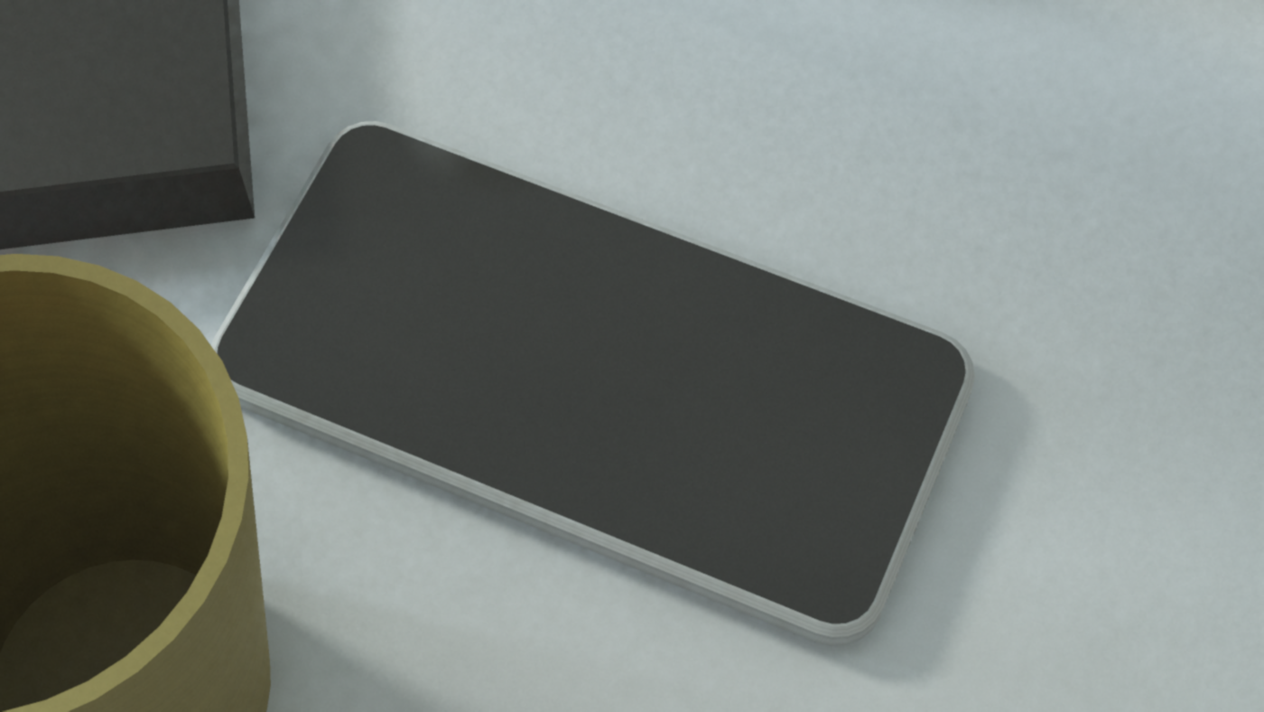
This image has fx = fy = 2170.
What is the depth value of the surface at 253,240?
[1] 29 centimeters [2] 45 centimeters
2
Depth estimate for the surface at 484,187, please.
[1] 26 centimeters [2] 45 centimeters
2
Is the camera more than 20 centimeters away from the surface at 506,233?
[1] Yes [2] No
1
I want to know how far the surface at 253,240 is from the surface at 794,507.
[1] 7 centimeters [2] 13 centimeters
2
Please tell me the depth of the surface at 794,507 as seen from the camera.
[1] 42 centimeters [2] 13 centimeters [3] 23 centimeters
1
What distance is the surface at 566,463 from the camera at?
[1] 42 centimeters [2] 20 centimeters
1
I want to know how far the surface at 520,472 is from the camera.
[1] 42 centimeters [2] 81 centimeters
1
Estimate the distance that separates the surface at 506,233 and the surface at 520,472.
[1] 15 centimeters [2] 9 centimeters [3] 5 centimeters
3
